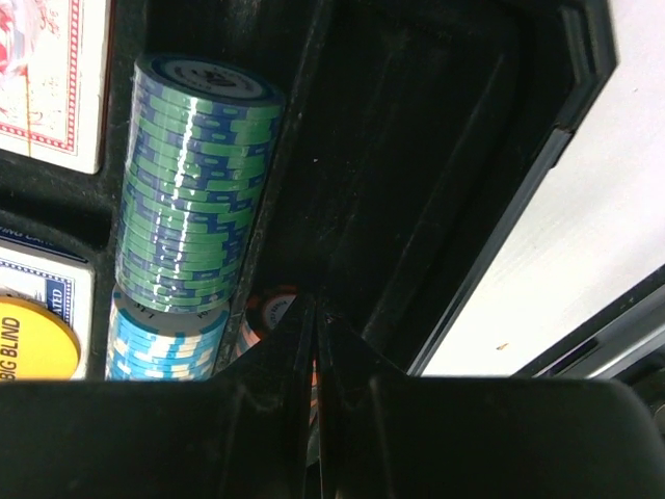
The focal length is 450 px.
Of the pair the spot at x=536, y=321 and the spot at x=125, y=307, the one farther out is the spot at x=536, y=321.
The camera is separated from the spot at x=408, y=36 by 0.127 m.
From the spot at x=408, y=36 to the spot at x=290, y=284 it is 0.096 m.
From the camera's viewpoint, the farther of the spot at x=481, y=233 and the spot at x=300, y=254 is the spot at x=300, y=254.
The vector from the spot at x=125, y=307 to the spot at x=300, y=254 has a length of 0.063 m.
